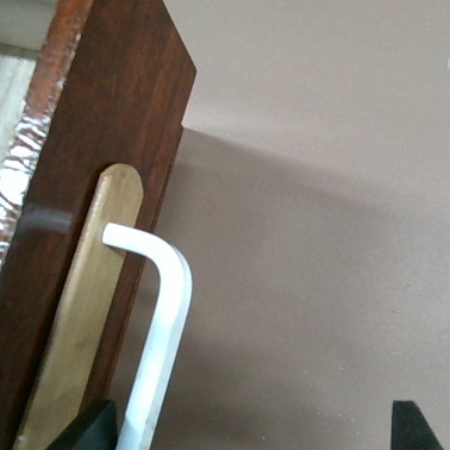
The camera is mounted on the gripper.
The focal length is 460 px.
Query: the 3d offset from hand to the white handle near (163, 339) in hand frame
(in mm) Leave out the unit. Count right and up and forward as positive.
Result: (-28, +35, -15)
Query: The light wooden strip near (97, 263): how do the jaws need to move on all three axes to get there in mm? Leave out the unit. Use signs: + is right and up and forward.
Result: (-58, +57, +7)
